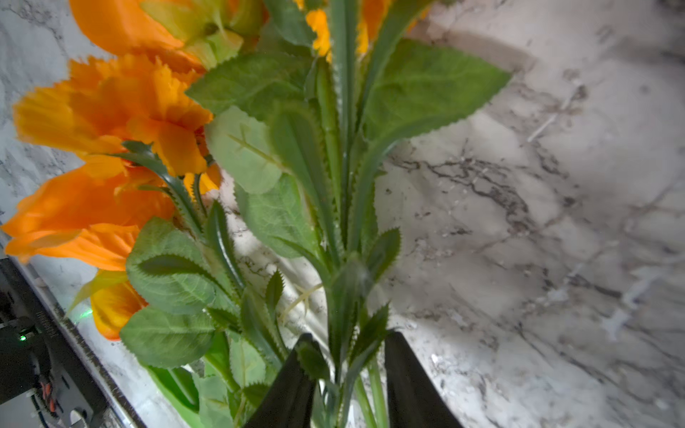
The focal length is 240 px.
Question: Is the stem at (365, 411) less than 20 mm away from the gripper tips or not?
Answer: nope

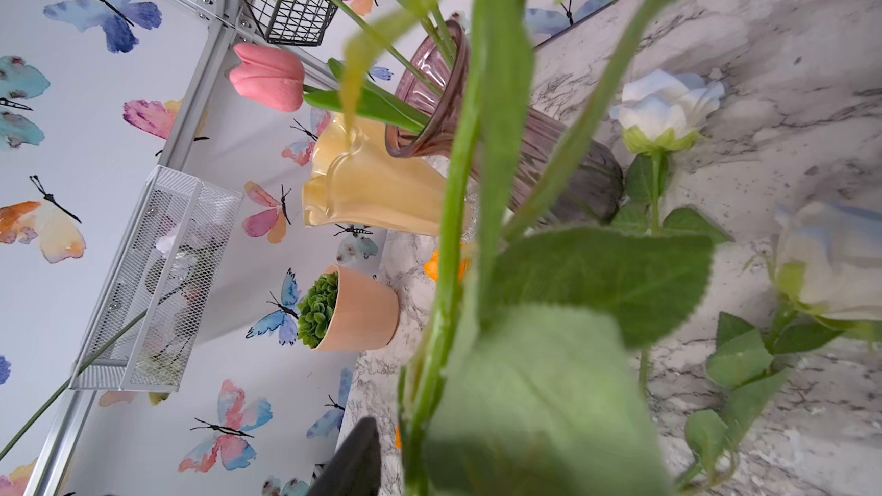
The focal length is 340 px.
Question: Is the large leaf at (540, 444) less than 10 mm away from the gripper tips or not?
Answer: nope

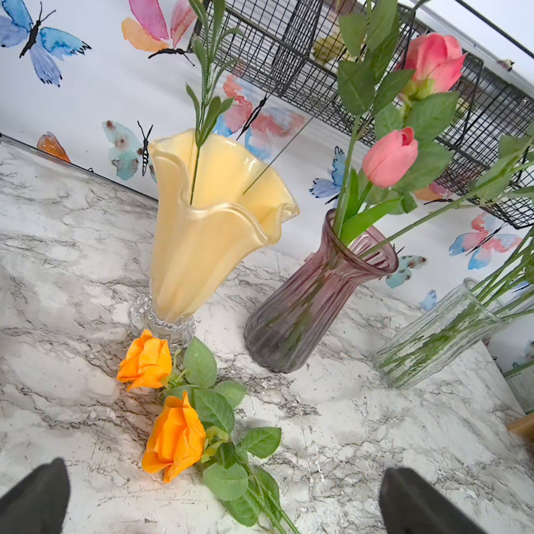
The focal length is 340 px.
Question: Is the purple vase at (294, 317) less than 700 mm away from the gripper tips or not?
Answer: yep

